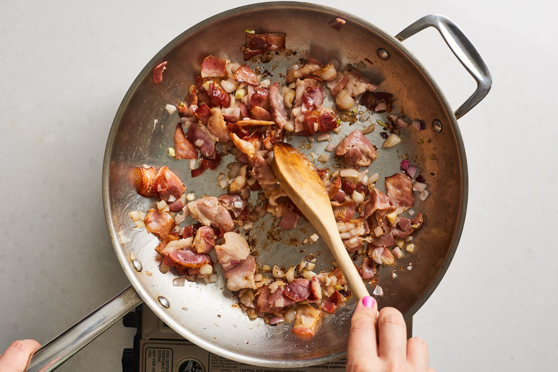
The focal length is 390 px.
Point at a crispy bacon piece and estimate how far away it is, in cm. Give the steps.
Position in the image: (211, 213)
Endpoints: (189, 202), (234, 225)
Size in pixels = sqrt((234 - 189)^2 + (225 - 202)^2) = 51 px
True size: about 4.8 cm
Distance = focal length * true size / size in pixels = 390 * 4.8 / 51 = 36.7 cm
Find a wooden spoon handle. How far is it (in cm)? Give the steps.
Position in the image: (345, 263)
Endpoints: (327, 228), (362, 296)
Size in pixels = sqrt((362 - 327)^2 + (296 - 228)^2) = 76 px
True size: about 6.6 cm
Distance = focal length * true size / size in pixels = 390 * 6.6 / 76 = 33.9 cm
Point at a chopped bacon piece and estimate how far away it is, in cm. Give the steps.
Position in the image: (356, 149)
Endpoints: (341, 141), (375, 158)
Size in pixels = sqrt((375 - 341)^2 + (158 - 141)^2) = 38 px
True size: about 3.7 cm
Distance = focal length * true size / size in pixels = 390 * 3.7 / 38 = 38.0 cm
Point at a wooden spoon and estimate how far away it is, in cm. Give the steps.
Position in the image: (314, 207)
Endpoints: (278, 142), (365, 296)
Size in pixels = sqrt((365 - 278)^2 + (296 - 142)^2) = 177 px
True size: about 16.0 cm
Distance = focal length * true size / size in pixels = 390 * 16.0 / 177 = 35.3 cm
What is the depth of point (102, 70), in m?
0.393
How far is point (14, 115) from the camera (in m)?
0.394
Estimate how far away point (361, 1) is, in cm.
39.9
